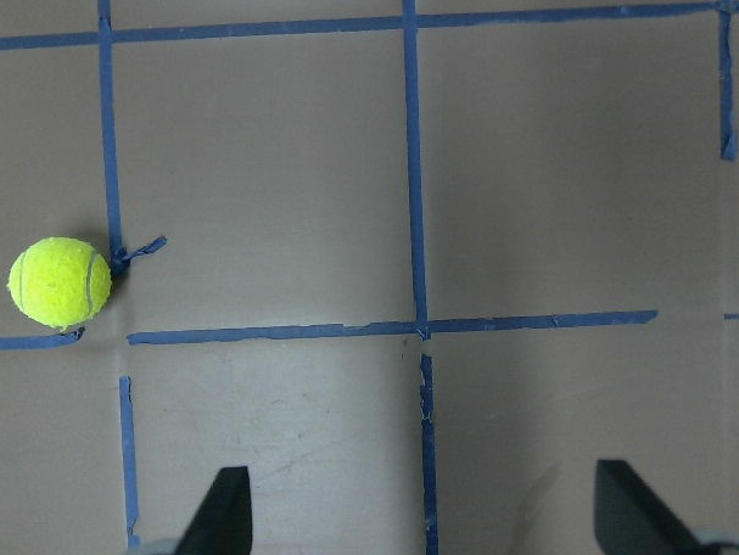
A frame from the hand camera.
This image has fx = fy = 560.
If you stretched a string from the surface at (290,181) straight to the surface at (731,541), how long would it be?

454 mm

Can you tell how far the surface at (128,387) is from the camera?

454 mm

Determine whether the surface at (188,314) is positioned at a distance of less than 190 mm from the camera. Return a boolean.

false

